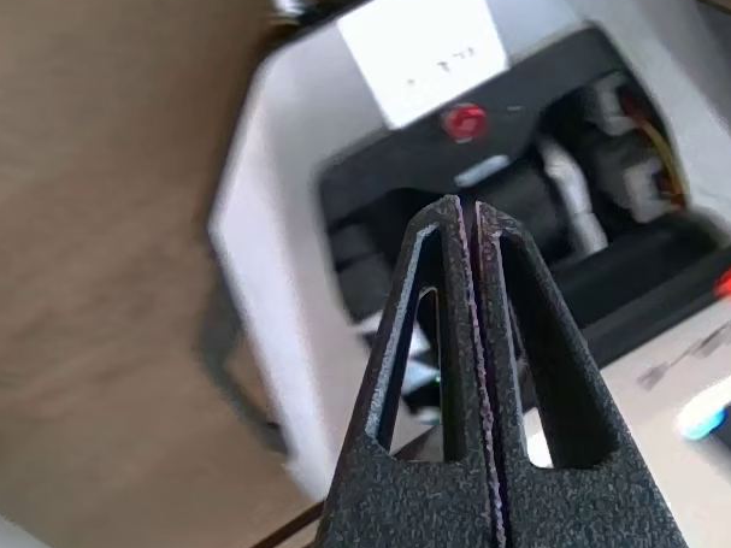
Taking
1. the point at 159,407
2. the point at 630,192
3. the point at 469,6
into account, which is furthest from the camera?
the point at 159,407

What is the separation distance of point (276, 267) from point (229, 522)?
60.9 centimetres

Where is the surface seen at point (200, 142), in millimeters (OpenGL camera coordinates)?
(-181, 145, -865)

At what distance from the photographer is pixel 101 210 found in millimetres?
879

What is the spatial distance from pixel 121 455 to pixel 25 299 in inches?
10.14

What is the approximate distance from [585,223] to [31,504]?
0.797m

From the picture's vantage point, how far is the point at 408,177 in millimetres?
648

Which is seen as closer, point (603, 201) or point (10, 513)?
point (603, 201)

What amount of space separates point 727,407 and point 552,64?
1.241ft

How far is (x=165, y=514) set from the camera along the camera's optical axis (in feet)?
3.621

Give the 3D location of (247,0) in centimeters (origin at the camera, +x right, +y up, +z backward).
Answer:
(-12.1, 28.2, -80.1)

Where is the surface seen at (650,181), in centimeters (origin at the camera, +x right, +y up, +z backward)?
(28.8, 9.4, -77.0)

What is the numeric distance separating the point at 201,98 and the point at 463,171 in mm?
332

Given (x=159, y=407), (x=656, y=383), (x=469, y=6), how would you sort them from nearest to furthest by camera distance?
1. (x=656, y=383)
2. (x=469, y=6)
3. (x=159, y=407)

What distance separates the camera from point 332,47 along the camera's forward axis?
1.852 feet

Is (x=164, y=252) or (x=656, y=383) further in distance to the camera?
(x=164, y=252)

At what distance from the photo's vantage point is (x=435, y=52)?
23.41 inches

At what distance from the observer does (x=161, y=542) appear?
3.695 feet

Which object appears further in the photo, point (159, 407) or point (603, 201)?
point (159, 407)

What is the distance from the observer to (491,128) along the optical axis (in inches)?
25.31

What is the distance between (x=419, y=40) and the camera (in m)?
0.584

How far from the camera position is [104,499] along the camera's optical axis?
106.9 centimetres

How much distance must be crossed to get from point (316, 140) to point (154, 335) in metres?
0.460
